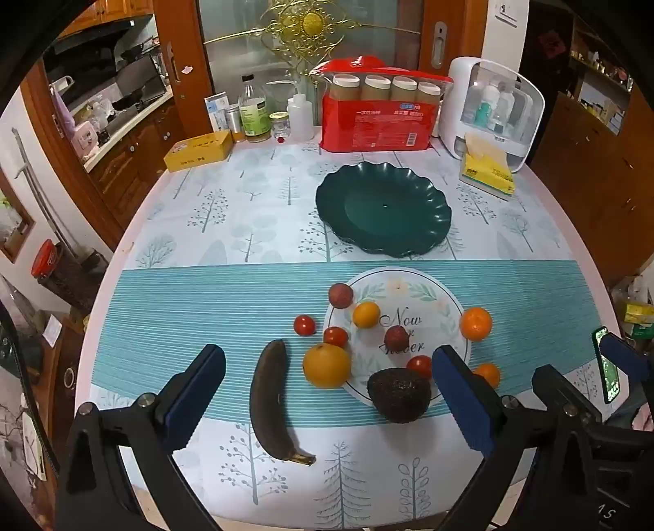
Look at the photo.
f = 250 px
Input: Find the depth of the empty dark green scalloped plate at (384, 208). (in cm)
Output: 42.5 centimetres
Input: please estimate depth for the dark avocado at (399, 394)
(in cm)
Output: 22.0 centimetres
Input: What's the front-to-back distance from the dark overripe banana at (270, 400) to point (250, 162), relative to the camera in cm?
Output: 29.8 centimetres
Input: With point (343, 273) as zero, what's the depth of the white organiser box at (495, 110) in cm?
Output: 8.5 centimetres
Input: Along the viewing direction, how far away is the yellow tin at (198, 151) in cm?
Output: 52.6 centimetres
